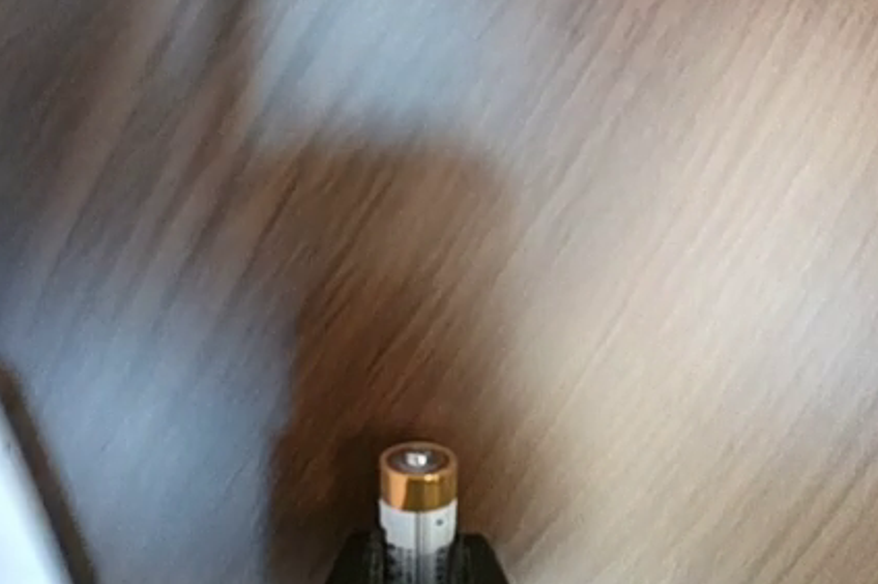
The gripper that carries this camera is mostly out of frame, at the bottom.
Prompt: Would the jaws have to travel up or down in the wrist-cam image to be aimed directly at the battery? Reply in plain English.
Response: To point straight at the battery, the robot's hand shifts in its camera picture up.

